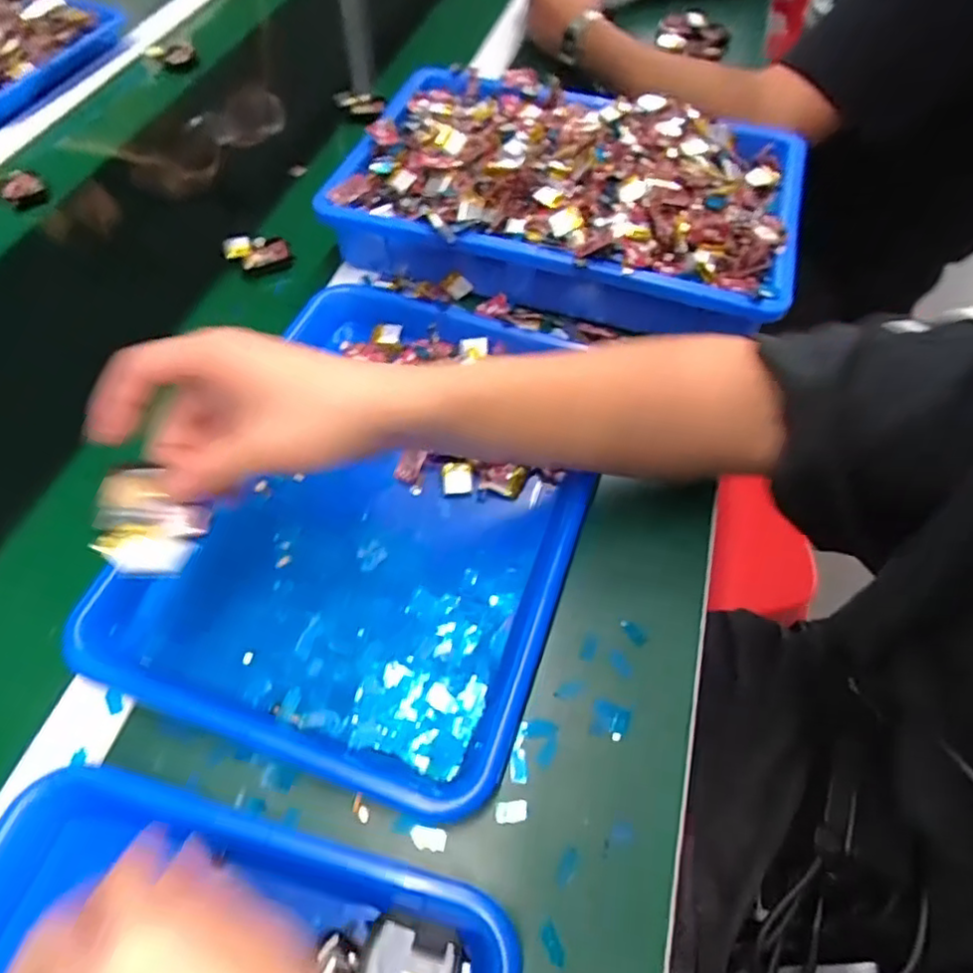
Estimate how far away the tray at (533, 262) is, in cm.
56.2
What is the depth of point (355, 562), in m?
0.387
